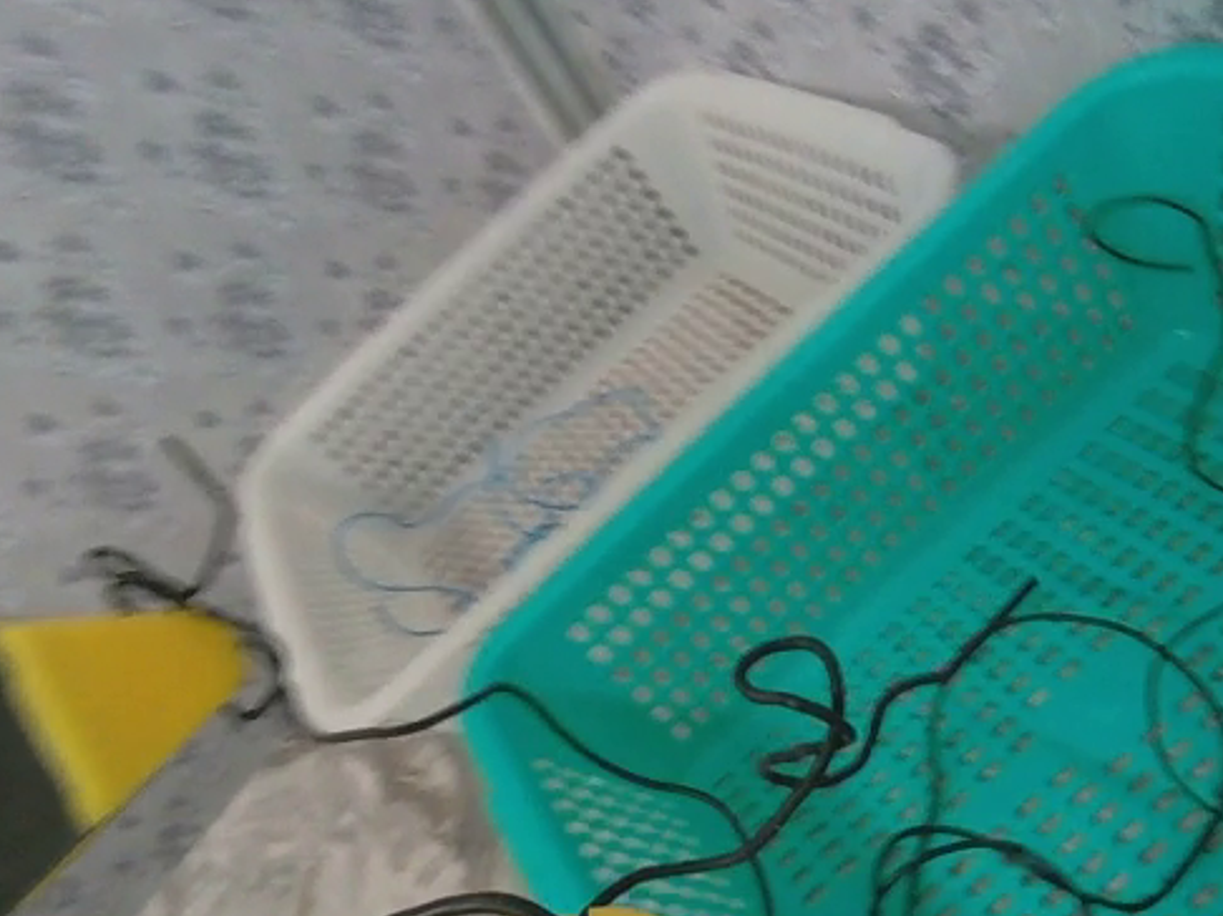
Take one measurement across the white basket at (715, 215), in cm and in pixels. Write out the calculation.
Real size ≈ 35.2 cm
Opposite edges: (283, 645), (824, 101)
Size in the image = √((824 − 283)² + (645 − 101)²) = 767 px
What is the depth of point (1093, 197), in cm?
36.1
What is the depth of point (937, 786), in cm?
35.3
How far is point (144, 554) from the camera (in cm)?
57.2
